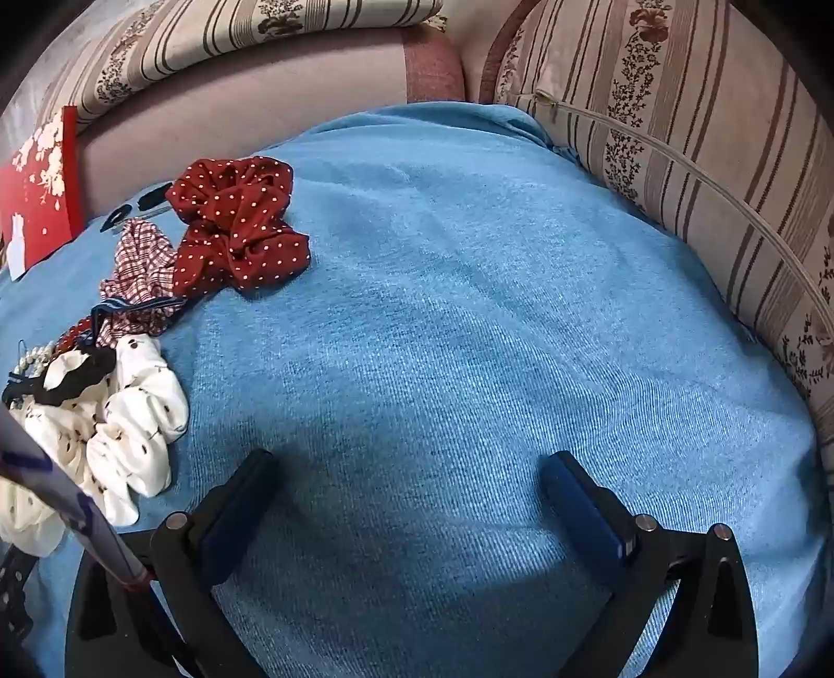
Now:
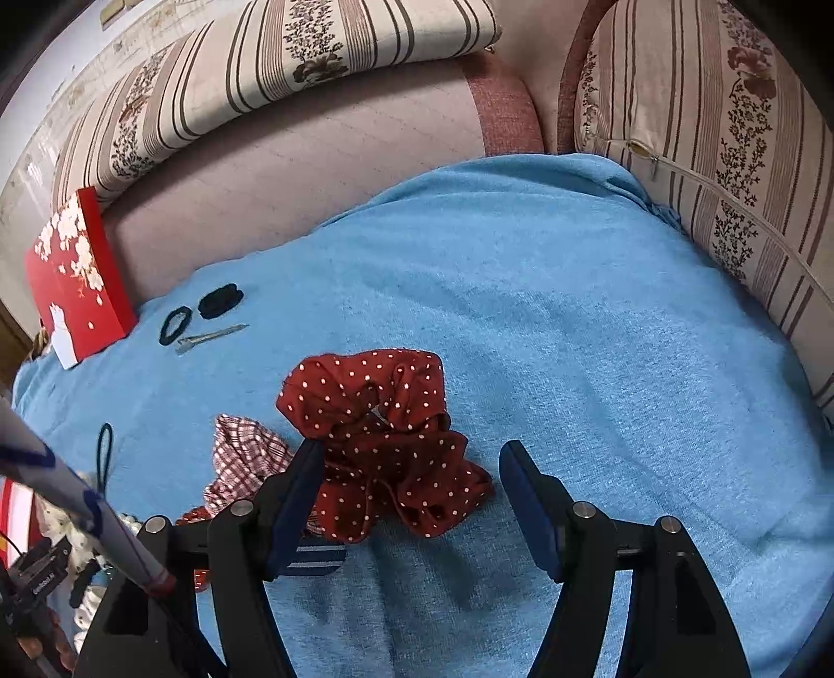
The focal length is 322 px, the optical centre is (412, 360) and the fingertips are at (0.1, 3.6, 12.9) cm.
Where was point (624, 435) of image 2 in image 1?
[463, 251]
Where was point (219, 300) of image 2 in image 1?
[155, 196]
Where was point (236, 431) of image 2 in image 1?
[139, 225]
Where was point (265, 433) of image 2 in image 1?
[159, 232]
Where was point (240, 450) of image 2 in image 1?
[137, 239]
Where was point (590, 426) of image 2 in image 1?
[424, 232]
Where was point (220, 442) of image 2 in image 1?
[125, 234]
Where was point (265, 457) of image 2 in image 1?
[153, 248]
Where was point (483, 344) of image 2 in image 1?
[346, 192]
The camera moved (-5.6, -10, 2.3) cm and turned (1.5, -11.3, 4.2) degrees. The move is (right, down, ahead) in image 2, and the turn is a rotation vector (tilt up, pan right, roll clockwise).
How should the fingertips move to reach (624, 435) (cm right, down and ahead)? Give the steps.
In image 1: (463, 251)
Lens distortion: too large to triangulate
Depth ~ 13.7 cm
Right of the camera ~ 11.0 cm
Down from the camera ~ 3.9 cm
Offset = (right, down, depth) - fingertips = (11.0, 3.9, 13.7) - (0.1, 3.6, 12.9) = (10.9, 0.3, 0.8) cm
Is that point where the fingertips would close? no
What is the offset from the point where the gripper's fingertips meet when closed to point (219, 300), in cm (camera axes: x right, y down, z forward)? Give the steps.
In image 1: (155, 196)
Lens distortion: too large to triangulate
Depth ~ 27.5 cm
Right of the camera ~ -19.2 cm
Down from the camera ~ -6.0 cm
Offset = (right, down, depth) - fingertips = (-19.2, -6.0, 27.5) - (0.1, 3.6, 12.9) = (-19.3, -9.6, 14.6) cm
Is that point where the fingertips would close? no
